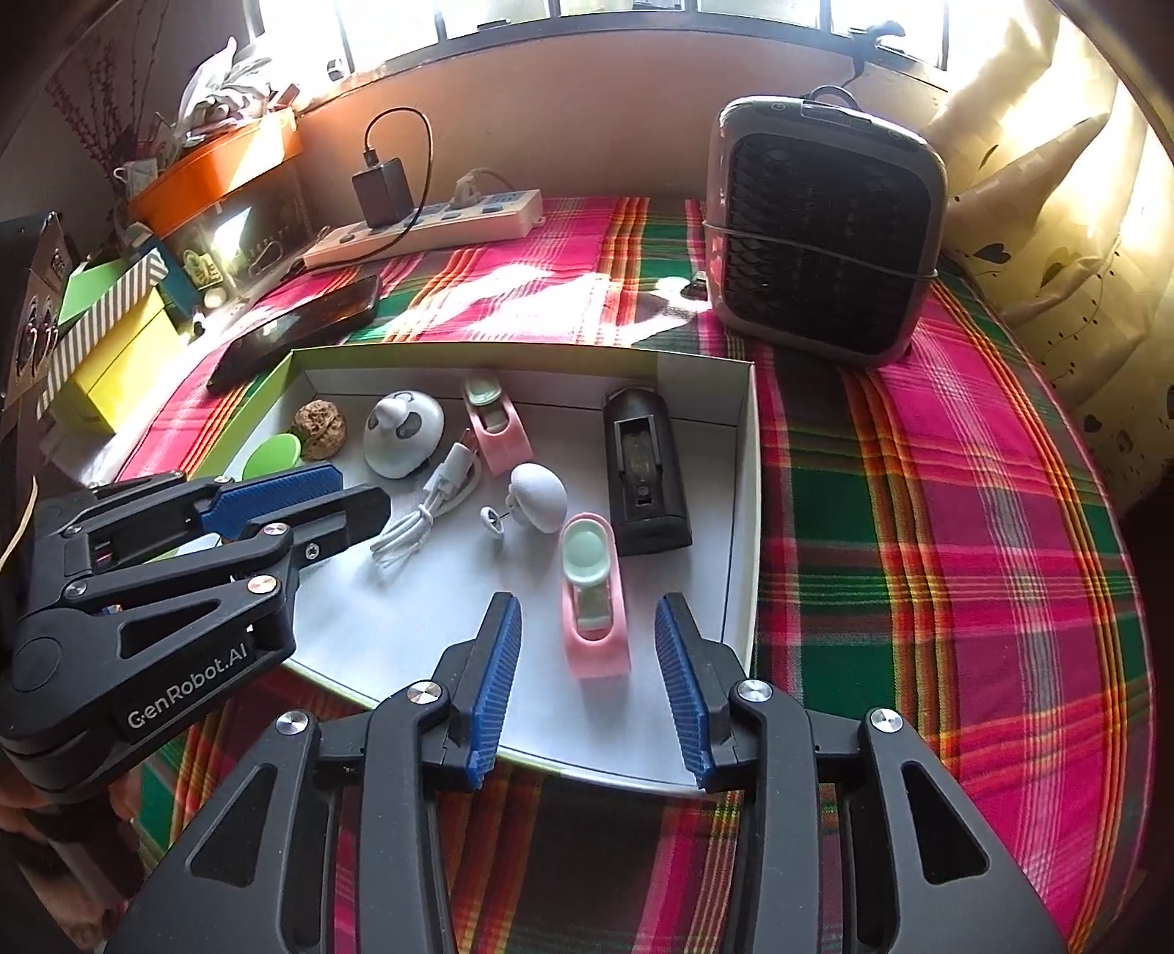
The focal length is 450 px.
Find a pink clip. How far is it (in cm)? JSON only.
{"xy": [593, 614], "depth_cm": 12.5}
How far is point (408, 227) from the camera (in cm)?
33.7
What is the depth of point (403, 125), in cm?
38.4
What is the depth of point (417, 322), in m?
0.269
